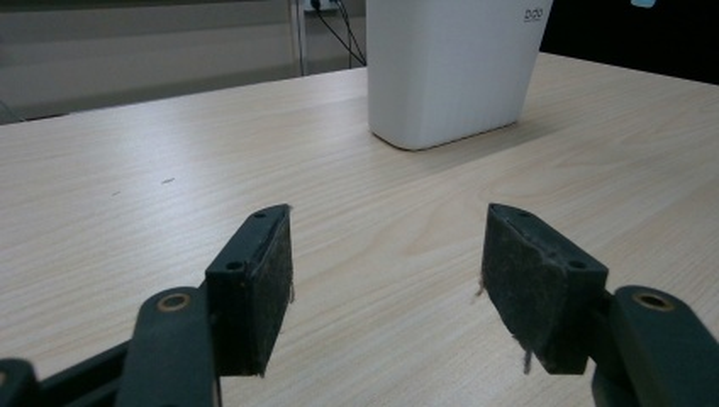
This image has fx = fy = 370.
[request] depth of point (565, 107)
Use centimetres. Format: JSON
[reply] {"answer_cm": 39.4}
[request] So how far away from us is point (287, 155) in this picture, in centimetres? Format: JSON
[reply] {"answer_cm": 29.1}
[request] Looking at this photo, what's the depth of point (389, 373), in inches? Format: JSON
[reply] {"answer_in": 5.4}
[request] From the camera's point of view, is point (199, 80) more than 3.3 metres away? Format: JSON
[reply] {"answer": false}
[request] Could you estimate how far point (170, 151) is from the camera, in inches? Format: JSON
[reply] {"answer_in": 11.6}
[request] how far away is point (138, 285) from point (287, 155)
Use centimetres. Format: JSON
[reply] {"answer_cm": 14.9}
